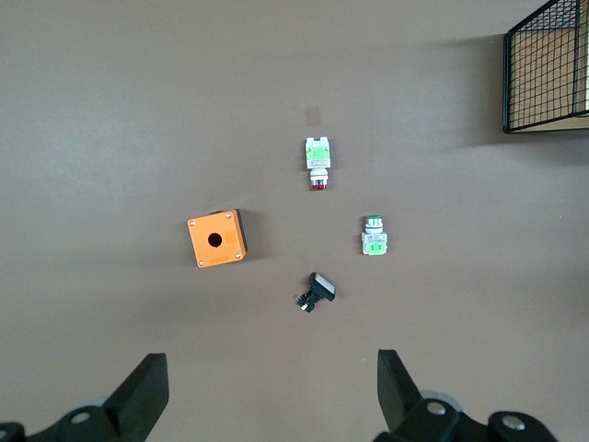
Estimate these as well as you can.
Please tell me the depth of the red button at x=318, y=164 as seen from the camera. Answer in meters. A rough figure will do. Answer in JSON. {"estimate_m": 0.57}
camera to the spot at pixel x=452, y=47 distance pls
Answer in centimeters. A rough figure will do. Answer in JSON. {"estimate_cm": 57}
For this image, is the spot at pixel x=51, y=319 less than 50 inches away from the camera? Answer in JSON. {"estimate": true}
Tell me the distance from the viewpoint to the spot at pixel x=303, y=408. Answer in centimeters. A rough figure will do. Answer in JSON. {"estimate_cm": 65}
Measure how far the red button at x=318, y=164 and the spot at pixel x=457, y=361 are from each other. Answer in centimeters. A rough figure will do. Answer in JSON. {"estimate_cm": 43}
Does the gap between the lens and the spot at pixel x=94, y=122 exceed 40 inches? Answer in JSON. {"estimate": false}
